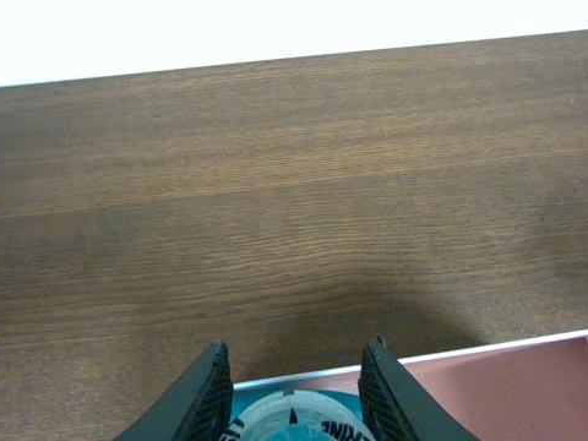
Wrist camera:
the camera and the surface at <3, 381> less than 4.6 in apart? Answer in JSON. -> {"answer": false}
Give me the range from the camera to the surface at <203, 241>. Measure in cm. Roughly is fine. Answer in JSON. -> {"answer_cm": 31}
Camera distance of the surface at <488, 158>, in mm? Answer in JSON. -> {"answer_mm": 335}
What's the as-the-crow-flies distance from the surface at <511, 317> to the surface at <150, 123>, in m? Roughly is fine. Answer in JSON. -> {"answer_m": 0.33}
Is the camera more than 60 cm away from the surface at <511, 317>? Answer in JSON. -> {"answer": false}
